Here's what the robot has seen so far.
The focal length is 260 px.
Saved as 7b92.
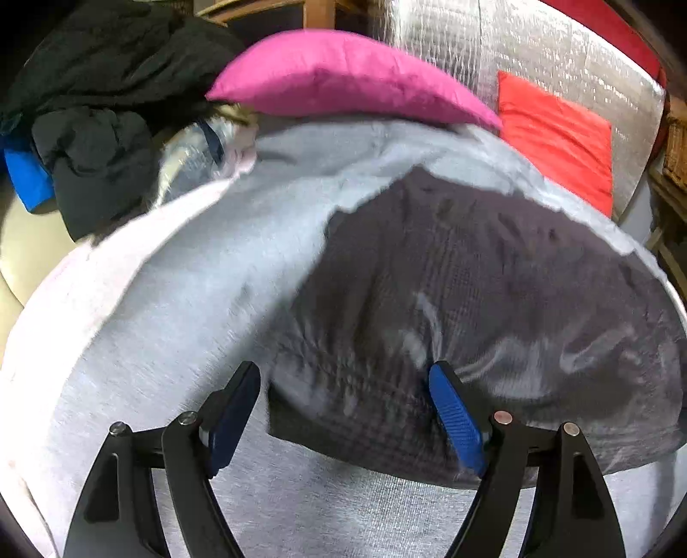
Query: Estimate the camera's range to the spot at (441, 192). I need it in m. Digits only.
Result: 0.220
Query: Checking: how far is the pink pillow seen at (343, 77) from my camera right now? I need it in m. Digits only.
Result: 0.227
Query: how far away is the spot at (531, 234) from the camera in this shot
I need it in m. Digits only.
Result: 0.185
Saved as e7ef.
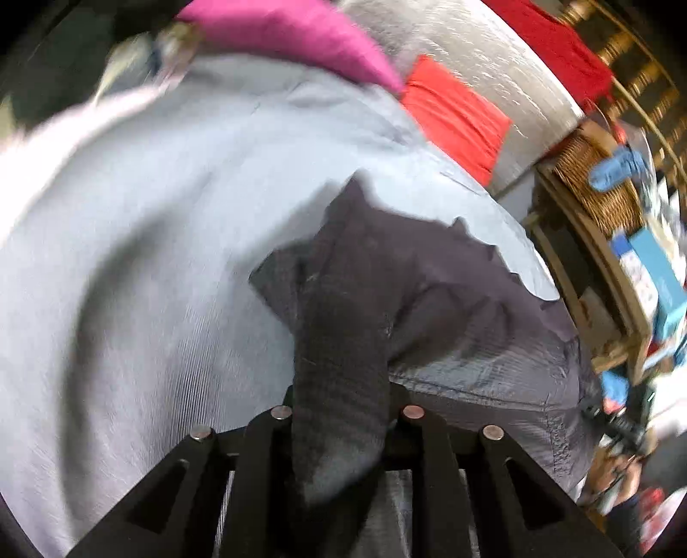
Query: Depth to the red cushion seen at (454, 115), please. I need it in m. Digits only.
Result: 0.606
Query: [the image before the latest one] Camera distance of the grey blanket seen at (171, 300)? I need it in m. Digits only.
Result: 0.180
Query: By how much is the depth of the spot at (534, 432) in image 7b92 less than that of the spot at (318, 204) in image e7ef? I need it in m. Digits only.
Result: 0.172
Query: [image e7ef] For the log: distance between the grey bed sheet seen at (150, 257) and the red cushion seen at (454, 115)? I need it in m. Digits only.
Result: 0.826
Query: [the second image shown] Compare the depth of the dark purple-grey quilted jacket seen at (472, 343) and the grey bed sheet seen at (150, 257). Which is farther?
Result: dark purple-grey quilted jacket
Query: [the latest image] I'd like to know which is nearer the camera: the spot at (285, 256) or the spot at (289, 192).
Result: spot at (285, 256)
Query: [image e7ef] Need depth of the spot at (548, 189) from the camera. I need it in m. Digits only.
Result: 0.736
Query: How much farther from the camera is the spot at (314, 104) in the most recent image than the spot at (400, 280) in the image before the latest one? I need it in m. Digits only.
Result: 0.200
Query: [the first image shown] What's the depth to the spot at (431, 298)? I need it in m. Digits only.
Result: 0.131
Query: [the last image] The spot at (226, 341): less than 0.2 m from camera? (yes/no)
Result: yes
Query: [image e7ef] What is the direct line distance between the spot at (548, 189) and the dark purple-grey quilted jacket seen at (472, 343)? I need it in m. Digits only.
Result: 0.990
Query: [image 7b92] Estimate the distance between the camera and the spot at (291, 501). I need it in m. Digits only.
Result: 0.095
